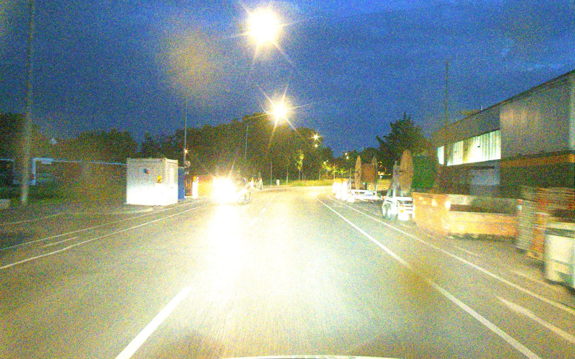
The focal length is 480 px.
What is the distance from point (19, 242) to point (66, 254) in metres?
2.69

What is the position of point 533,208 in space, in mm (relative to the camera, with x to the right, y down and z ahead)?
(5398, 685, 10825)

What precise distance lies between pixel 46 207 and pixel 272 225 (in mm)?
11042

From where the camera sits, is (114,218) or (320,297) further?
(114,218)

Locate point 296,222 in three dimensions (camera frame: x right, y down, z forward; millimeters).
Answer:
(125, 1488, 16468)

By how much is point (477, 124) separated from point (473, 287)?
4012 centimetres

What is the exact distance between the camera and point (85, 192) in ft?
103

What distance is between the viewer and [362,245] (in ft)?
37.2

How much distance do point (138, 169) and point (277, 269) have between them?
822 inches

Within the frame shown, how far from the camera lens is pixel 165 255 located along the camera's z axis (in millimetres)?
9700

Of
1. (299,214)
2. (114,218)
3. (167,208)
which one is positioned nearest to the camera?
(114,218)

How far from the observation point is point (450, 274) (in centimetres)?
832

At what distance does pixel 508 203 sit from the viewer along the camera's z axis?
14292mm

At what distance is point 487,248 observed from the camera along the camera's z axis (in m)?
11.8

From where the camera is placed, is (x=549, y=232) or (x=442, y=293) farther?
(x=549, y=232)

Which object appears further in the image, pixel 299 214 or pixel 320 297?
pixel 299 214

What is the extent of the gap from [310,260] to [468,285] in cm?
296

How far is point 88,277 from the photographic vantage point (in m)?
7.69

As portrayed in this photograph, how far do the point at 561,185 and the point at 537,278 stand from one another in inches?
526

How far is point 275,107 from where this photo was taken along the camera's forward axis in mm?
50943

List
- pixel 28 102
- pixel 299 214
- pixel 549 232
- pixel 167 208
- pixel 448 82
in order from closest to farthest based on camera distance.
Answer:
1. pixel 549 232
2. pixel 299 214
3. pixel 28 102
4. pixel 167 208
5. pixel 448 82

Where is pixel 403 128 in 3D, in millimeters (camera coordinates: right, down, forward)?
(15433, -6335, 67015)

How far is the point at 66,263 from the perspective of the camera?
29.8ft
